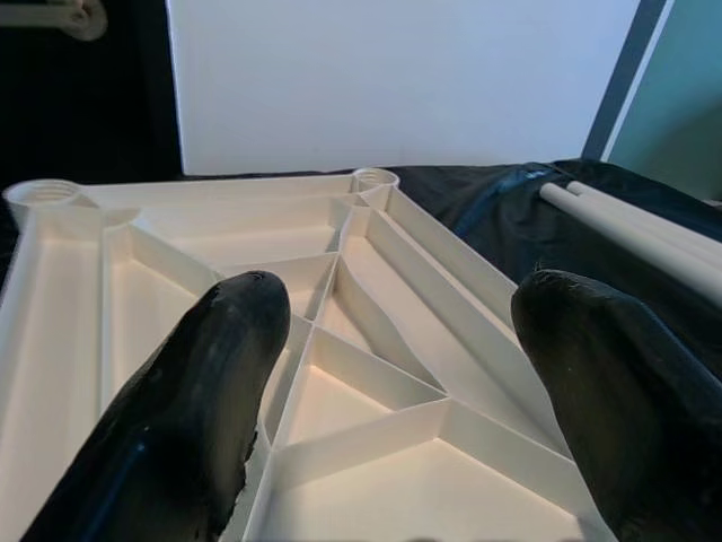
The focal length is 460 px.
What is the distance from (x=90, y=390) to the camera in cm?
21.3

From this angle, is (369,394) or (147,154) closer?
(369,394)

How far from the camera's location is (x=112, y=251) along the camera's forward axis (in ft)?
1.043

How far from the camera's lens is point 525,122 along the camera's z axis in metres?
0.817

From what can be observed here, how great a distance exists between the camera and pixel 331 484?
202 millimetres

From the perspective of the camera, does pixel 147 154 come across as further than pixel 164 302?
Yes

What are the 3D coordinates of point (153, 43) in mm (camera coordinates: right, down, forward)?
(-237, -254, 509)

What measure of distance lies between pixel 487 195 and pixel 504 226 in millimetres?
79

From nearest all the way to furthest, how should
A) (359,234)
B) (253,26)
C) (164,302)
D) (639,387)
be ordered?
(639,387)
(164,302)
(359,234)
(253,26)

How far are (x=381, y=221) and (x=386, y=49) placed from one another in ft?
1.087

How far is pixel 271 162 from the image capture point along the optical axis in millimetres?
639

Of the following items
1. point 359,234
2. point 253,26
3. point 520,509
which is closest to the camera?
point 520,509

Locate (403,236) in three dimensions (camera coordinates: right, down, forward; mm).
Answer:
(32, -30, 403)

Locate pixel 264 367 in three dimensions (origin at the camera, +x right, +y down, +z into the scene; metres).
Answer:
(-0.019, 0.018, 0.087)

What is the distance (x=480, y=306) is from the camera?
333 millimetres

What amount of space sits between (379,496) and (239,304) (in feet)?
0.529

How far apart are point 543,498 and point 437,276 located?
0.581 feet

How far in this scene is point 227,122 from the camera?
0.589 m

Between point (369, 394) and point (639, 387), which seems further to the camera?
point (369, 394)

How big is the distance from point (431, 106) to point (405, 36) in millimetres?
113

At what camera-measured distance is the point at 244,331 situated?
0.248 ft

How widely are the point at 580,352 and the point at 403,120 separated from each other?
2.180 ft

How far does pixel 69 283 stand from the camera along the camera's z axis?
280 mm
